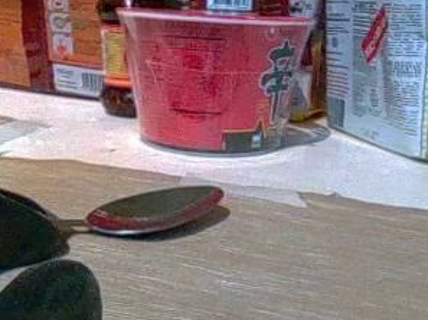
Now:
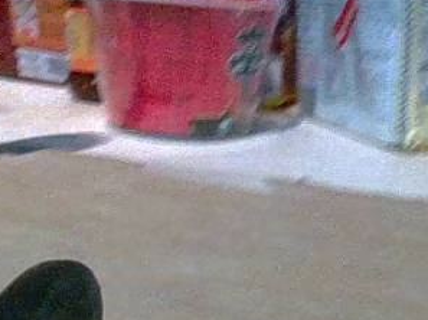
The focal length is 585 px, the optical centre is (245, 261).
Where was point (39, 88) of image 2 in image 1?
[75, 103]
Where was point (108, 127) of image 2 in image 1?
[143, 141]
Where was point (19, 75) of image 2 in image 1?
[55, 90]
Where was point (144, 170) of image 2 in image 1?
[177, 184]
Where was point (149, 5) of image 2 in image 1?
[183, 23]
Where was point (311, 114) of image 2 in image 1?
[340, 127]
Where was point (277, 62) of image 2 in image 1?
[306, 76]
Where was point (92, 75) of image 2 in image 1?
[126, 90]
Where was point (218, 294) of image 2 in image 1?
[249, 306]
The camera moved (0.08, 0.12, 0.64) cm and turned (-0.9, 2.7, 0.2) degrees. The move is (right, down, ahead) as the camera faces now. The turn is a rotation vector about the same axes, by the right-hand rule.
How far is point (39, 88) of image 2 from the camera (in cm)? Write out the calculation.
Match in image 1: (75, 103)
Lens distortion: small
Corrected for the turn = (75, 103) rotated by (0.9, -2.7, -0.2) degrees = (43, 91)
Parallax in x = 43 − 39 = 4 px, too small to triangulate
Estimated depth ≈ 50.0 cm
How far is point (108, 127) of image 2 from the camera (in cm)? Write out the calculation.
Match in image 1: (143, 141)
Lens distortion: small
Corrected for the turn = (143, 141) rotated by (0.9, -2.7, -0.2) degrees = (114, 131)
Parallax in x = 114 − 108 = 6 px, too small to triangulate
Estimated depth ≈ 38.5 cm
